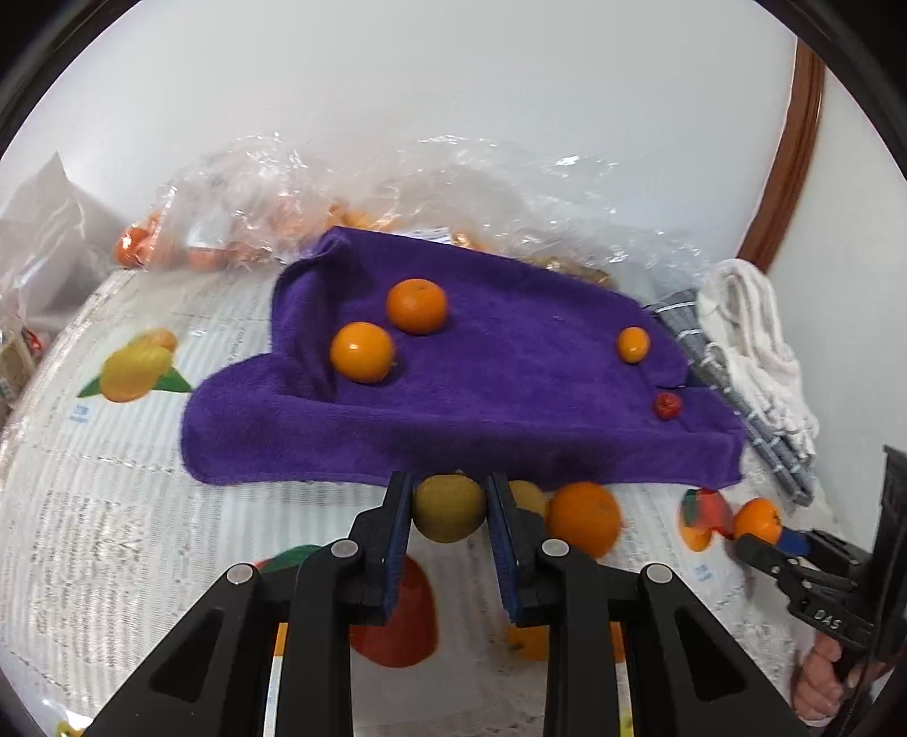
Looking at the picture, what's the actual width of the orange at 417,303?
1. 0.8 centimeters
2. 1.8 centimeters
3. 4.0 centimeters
3
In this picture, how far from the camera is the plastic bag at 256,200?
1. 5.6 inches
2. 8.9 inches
2
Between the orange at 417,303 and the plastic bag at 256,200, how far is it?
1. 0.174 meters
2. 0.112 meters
1
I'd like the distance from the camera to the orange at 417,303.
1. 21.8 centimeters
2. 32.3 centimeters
1
